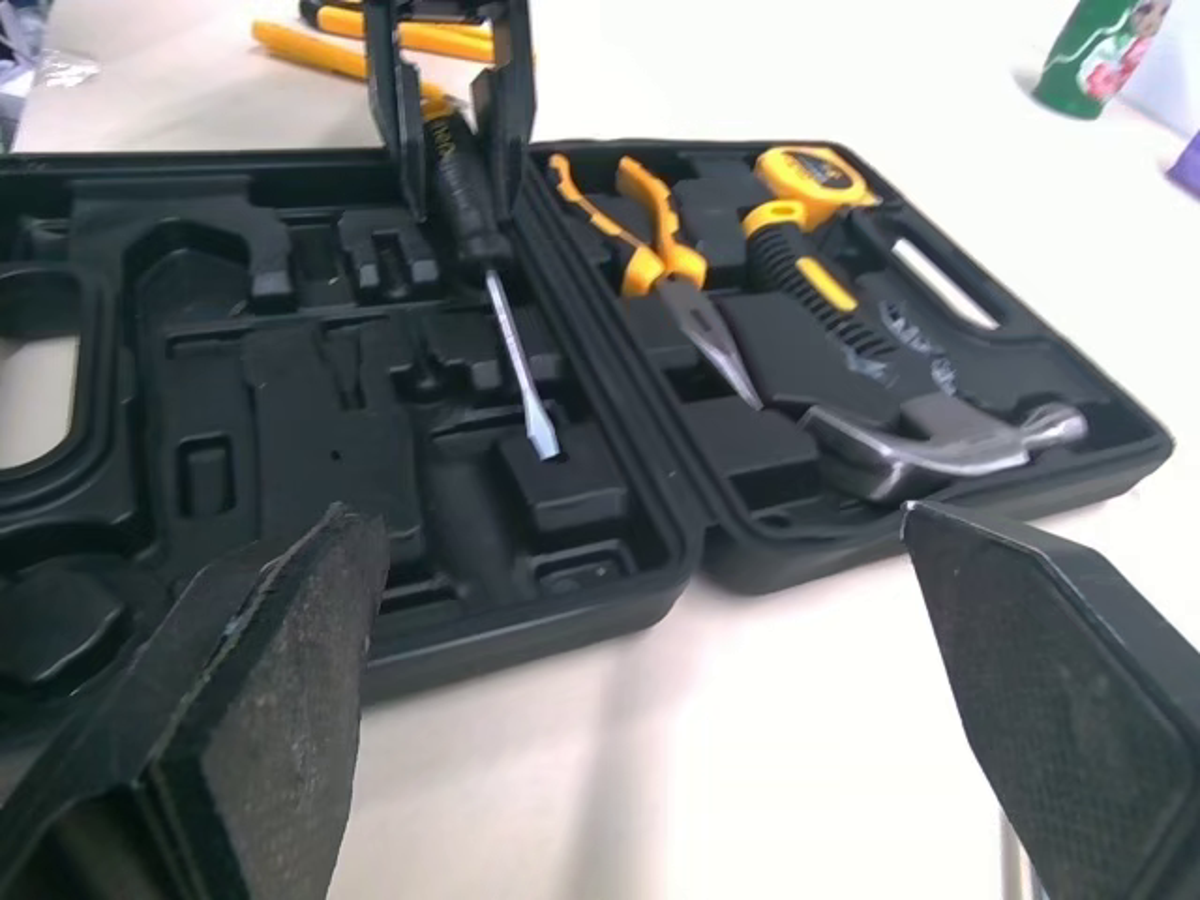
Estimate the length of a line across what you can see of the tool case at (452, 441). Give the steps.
Physical span ~ 21.2 cm
Endpoints: (47, 452), (804, 432)
Apparent span = sqrt((804 - 47)**2 + (452 - 432)**2) = 757 px
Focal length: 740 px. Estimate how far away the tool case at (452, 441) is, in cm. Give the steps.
Distance from the camera = focal length * physical span / apparent span = 740 * 21.2 / 757 = 20.7 cm
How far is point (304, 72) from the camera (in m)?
0.406
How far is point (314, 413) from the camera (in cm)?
21.2
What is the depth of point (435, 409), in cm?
22.8
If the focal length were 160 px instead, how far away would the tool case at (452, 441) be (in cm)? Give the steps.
Distance from the camera = focal length * physical span / apparent span = 160 * 21.2 / 757 = 4.5 cm
